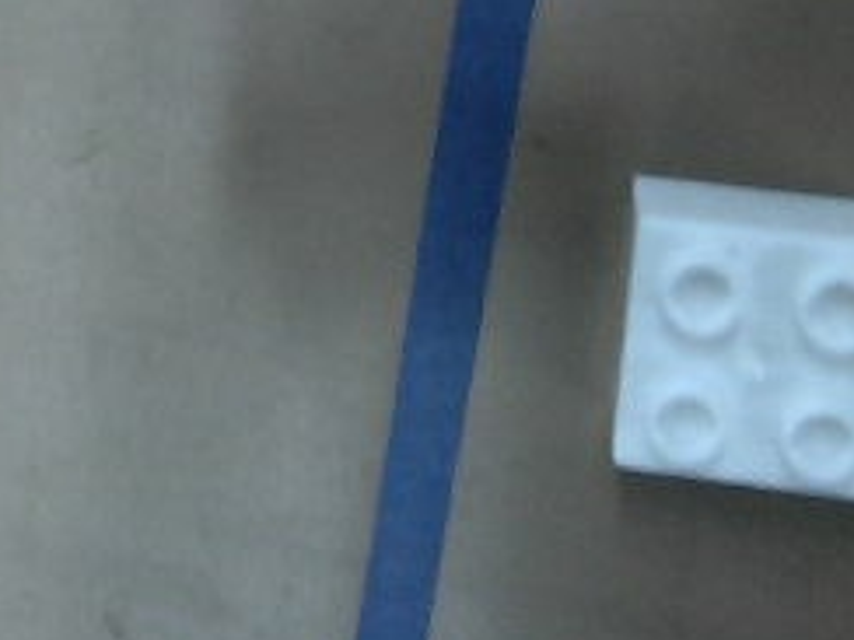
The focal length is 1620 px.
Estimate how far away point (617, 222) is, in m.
0.215
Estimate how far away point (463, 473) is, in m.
0.225
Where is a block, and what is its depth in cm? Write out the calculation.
Location: (761, 337)
Endpoints: (743, 488), (777, 193)
Size in the image = √((777 - 743)² + (488 - 193)²) = 297 px
Actual size ≈ 3.7 cm
Depth = focal length · actual size / size in the image = 1620 · 3.7 / 297 = 20.2 cm
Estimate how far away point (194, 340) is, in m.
0.229
